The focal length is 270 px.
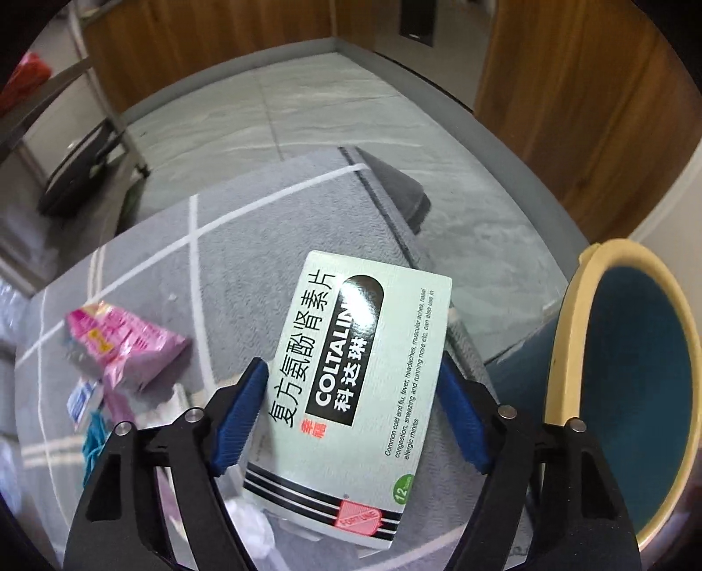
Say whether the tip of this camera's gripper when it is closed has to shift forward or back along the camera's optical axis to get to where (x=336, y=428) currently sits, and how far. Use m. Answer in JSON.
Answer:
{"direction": "back", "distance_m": 0.037}

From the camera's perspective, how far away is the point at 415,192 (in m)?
0.300

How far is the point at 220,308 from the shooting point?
0.158 m

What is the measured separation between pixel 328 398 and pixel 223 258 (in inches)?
5.08

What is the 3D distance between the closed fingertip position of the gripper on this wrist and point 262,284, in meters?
0.078

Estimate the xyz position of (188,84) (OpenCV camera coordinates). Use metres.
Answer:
(-0.827, -1.040, 0.879)

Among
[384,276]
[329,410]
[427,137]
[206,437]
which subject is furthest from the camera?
[427,137]

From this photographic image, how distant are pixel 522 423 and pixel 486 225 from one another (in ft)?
1.600

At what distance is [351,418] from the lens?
93 mm

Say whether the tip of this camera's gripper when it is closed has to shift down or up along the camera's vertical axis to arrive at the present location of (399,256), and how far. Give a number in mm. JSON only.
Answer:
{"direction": "up", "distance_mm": 58}

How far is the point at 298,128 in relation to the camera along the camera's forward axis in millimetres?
638

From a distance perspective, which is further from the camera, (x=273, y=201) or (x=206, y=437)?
(x=273, y=201)

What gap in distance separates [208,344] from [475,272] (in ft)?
1.361

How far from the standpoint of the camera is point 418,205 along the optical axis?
306 mm

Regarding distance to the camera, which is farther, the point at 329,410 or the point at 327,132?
the point at 327,132

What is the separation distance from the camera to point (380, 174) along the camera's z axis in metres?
0.259

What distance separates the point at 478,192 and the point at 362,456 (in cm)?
57.3

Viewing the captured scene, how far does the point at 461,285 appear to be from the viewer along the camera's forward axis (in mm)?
418

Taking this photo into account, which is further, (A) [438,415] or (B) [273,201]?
(B) [273,201]

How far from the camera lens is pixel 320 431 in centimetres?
9.2

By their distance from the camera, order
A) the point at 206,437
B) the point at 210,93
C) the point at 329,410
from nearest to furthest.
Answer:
the point at 206,437
the point at 329,410
the point at 210,93

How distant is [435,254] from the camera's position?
44.4cm

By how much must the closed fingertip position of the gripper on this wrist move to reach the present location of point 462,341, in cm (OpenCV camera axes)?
(6.1, -0.7, 1.2)

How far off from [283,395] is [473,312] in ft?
1.213

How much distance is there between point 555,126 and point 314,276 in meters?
0.487

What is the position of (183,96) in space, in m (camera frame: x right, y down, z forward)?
(-0.861, -0.986, 0.906)

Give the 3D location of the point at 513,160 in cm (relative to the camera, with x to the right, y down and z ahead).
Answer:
(33.6, -26.9, 44.0)
